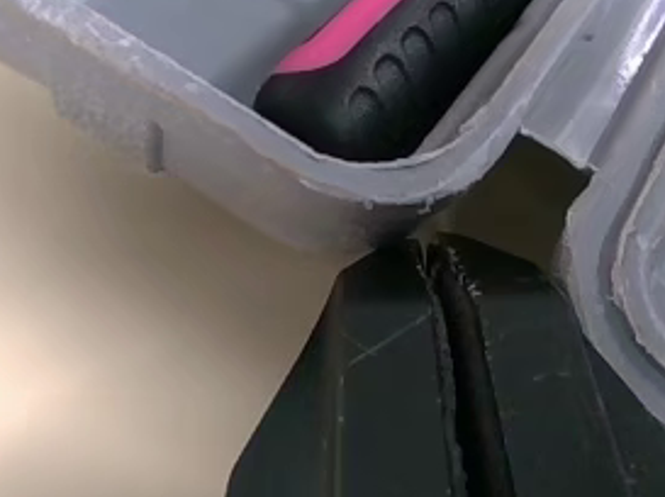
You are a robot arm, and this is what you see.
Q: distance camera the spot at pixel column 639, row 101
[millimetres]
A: 92 mm
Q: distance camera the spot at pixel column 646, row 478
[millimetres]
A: 61 mm
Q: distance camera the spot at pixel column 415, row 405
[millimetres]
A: 65 mm
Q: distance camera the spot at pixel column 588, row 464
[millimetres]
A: 61 mm
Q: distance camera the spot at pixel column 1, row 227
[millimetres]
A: 101 mm
